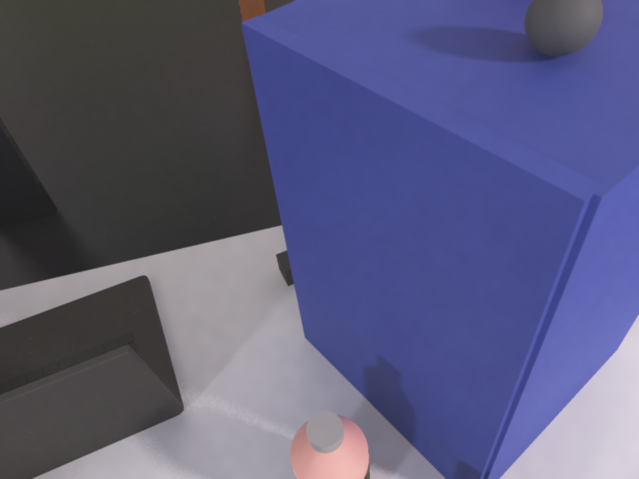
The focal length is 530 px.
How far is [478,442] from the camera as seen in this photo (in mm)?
432

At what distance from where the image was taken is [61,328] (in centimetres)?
70.0

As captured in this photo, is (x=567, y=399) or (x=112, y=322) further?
(x=112, y=322)

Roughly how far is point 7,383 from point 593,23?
2.324 feet

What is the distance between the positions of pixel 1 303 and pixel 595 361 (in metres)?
0.77

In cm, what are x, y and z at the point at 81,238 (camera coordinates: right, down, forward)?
(-93.1, -0.5, 206.2)

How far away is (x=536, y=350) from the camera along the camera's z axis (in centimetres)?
31.8

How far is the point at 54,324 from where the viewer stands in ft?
2.31

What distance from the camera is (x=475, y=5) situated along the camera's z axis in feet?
1.18

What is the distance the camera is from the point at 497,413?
0.38m

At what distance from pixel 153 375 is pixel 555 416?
42.1cm

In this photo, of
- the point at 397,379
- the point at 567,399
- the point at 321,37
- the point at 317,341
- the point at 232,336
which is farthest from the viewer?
the point at 232,336

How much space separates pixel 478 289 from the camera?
318 mm

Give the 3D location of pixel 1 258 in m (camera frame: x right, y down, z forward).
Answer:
(-1.226, 0.072, 2.027)

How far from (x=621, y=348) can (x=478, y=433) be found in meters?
0.30

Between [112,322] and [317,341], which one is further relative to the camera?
[112,322]

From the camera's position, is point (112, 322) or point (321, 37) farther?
point (112, 322)

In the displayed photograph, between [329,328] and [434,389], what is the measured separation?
159 millimetres

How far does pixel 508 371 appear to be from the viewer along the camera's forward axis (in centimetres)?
34.0

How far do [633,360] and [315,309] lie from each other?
0.37 metres

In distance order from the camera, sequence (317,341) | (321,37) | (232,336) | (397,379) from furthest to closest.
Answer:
(232,336), (317,341), (397,379), (321,37)

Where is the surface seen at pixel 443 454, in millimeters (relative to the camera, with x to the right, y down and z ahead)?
(120, 208, 507)

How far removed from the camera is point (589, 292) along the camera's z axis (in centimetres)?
32.1
